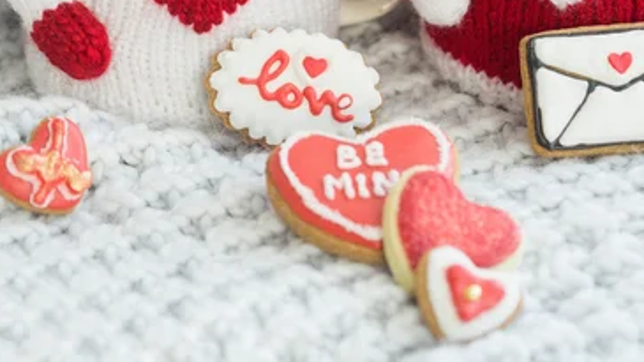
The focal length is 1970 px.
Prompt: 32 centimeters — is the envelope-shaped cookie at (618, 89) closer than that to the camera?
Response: no

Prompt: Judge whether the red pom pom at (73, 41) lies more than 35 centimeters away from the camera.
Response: yes

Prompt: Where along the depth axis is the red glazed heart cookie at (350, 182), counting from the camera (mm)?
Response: That's 478 millimeters.

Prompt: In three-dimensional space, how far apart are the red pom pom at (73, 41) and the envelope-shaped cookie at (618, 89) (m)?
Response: 0.142 meters

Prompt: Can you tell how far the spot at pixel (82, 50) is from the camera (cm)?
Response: The camera is 51.4 centimeters from the spot at pixel (82, 50).

